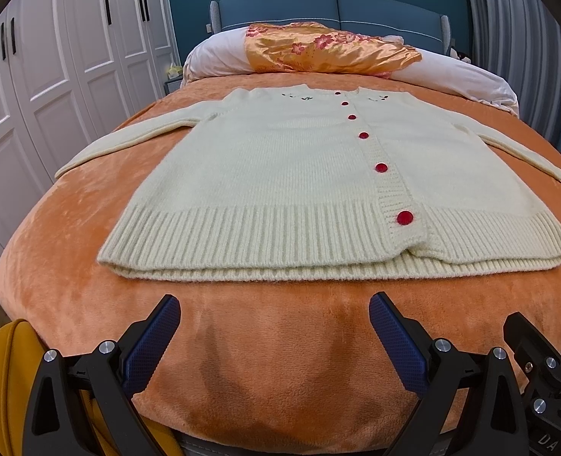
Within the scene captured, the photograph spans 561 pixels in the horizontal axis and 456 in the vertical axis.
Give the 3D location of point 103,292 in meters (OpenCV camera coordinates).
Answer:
(-0.133, 0.048, 0.134)

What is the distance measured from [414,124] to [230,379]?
0.406 meters

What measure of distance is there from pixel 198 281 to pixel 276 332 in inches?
2.39

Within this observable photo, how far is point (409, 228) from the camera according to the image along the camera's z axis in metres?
0.143

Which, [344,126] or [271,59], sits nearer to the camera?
[344,126]

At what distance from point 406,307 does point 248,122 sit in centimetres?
31.5

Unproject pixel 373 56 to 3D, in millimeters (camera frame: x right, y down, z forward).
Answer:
(364, -666, 676)

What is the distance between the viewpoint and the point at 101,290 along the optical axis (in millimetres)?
135

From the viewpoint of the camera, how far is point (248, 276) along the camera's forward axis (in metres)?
0.137

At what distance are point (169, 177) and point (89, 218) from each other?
0.367 feet

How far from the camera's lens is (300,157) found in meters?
0.233

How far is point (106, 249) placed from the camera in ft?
0.440

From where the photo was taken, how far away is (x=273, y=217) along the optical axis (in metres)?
0.169

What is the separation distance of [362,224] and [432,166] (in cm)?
13.9

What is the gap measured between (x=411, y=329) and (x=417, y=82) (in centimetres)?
101.3

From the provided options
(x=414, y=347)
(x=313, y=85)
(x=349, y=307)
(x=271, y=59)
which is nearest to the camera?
(x=414, y=347)

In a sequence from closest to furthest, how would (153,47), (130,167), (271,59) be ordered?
1. (130,167)
2. (271,59)
3. (153,47)

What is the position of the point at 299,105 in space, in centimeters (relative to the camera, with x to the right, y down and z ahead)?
(3.6, -22.4, 38.6)

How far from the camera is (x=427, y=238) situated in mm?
141

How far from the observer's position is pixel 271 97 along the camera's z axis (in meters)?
0.438

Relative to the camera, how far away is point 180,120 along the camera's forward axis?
0.358 meters

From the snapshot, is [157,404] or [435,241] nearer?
[157,404]

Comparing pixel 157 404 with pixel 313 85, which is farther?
pixel 313 85
